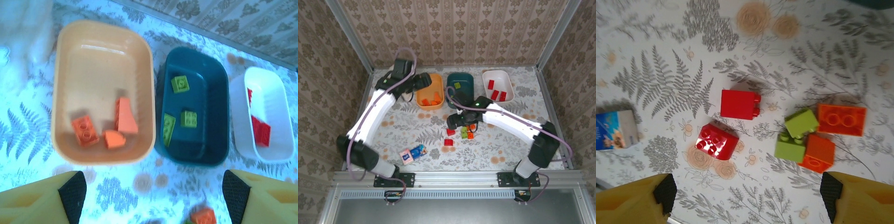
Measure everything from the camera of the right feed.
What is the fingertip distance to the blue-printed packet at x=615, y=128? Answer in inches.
9.2 in
